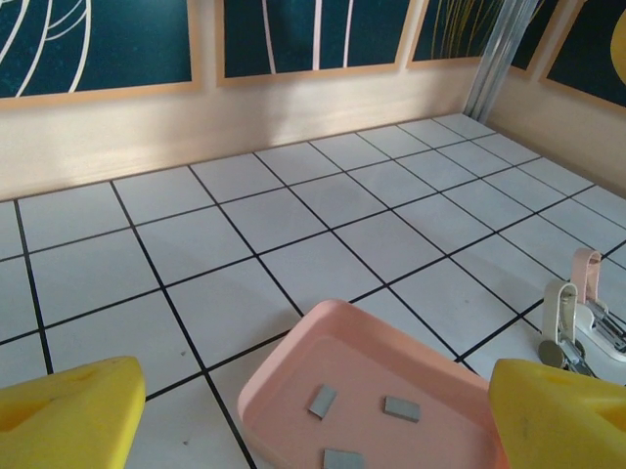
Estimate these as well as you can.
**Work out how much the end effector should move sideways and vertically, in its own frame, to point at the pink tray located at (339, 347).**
Move the gripper 0.9 in right and 6.5 in down.

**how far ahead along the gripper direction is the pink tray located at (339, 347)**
7.5 in along the approach axis.

